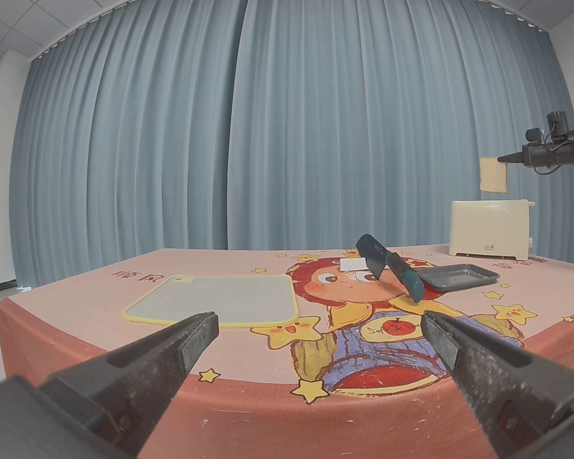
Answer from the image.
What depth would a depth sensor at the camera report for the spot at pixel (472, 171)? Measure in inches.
42.3 inches
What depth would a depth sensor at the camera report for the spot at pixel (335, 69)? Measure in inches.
42.7 inches
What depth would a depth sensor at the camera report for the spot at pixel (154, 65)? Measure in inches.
46.2 inches
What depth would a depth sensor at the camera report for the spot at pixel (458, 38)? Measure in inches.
37.1 inches
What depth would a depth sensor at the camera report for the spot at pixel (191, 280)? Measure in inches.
16.8 inches
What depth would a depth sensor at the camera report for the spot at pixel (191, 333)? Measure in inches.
3.4 inches
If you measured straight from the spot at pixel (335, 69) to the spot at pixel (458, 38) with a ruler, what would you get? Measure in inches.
42.6 inches
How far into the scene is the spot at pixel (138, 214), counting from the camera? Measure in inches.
51.7 inches
